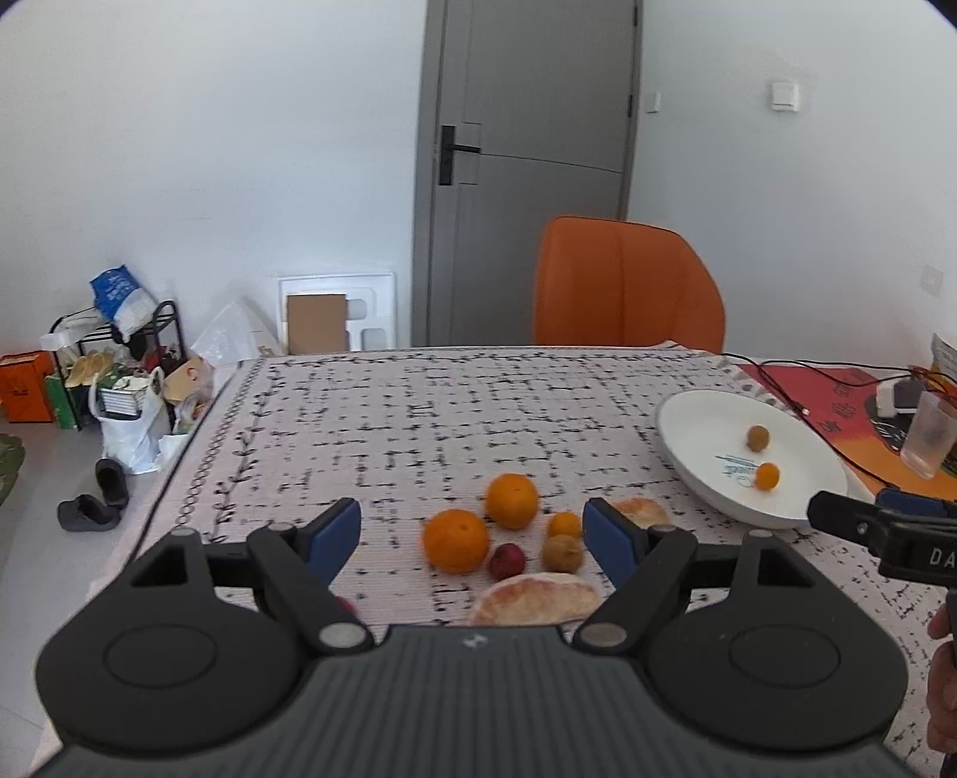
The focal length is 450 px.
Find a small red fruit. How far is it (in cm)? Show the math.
Location: (508, 562)
Edges: (487, 567), (524, 554)
Apparent span = √((524 − 487)² + (567 − 554)²) = 39 px
Actual span ≈ 2.4 cm
Depth = focal length × actual span / apparent span = 450 × 2.4 / 39 = 27.7 cm
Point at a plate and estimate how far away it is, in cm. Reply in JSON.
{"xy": [706, 431], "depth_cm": 41.1}
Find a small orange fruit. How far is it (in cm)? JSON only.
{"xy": [564, 525], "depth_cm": 28.8}
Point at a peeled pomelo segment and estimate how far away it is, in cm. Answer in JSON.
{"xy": [532, 601], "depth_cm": 23.5}
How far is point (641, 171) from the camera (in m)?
1.56
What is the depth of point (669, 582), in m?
0.07
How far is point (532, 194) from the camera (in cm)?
161.7
